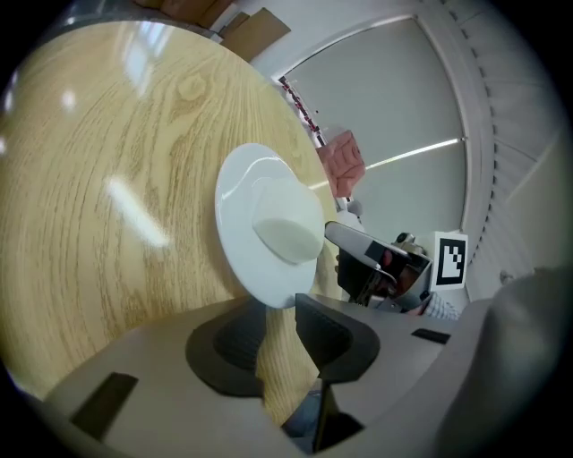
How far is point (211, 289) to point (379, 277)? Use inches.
Close to 7.4 inches.
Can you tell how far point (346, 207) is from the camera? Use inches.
Approximately 83.1 inches.
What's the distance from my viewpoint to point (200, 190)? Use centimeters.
Somewhere near 8.0 centimeters.
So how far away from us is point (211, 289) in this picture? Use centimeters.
The camera is 7.1 centimeters from point (211, 289).
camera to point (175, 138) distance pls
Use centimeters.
6.8 centimeters or so.
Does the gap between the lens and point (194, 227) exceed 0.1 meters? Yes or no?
no
